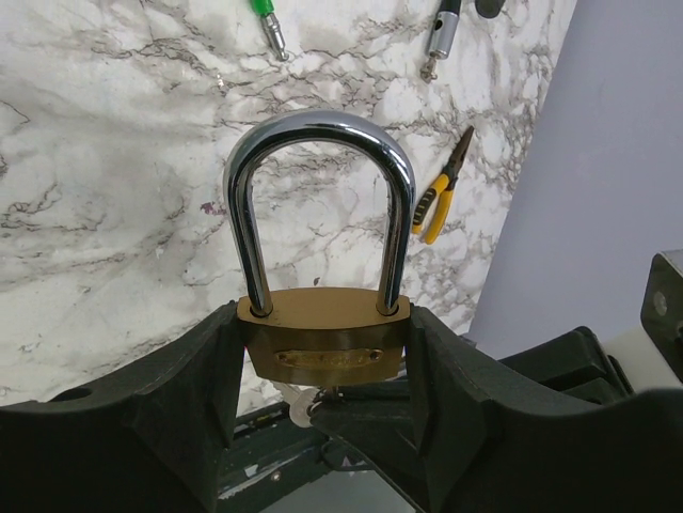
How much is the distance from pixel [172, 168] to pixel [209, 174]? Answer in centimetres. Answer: 3 cm
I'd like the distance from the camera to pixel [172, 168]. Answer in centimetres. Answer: 28 cm
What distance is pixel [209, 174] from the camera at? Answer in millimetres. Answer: 304 mm
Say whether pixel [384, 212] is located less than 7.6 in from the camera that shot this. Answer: no
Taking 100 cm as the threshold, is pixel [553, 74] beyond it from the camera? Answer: no
